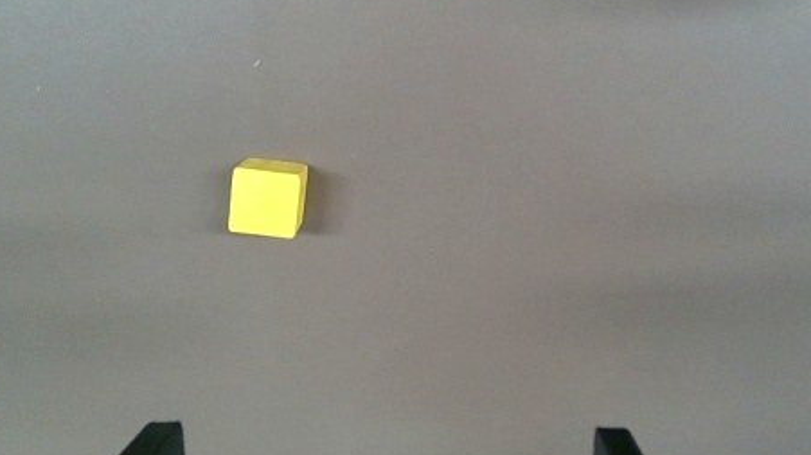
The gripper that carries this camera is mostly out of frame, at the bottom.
Does the hand have to go higher or lower in its camera image to point at the untouched yellow block?
up
The untouched yellow block sideways from the fingers: how far, in meters?
left by 0.115
Please estimate how far the untouched yellow block lies ahead of the gripper tips along its pointing axis. In meters, please. Number only.
0.358
